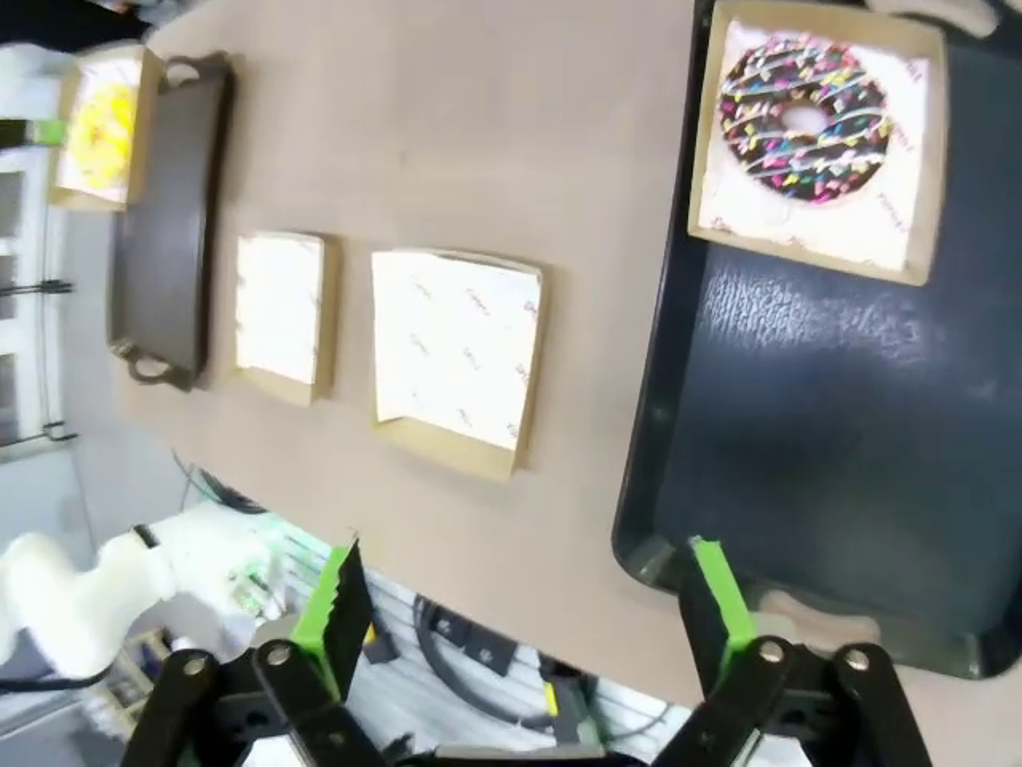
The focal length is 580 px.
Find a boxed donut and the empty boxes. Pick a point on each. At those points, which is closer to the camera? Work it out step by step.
Boxed donut: pixel (804, 120), depth ≈ 24.1 cm
Empty boxes: pixel (455, 352), depth ≈ 41.6 cm
Depths: 24.1 < 41.6
Answer: boxed donut
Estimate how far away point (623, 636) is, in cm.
38.7
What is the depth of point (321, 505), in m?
0.522
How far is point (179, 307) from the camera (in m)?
0.602
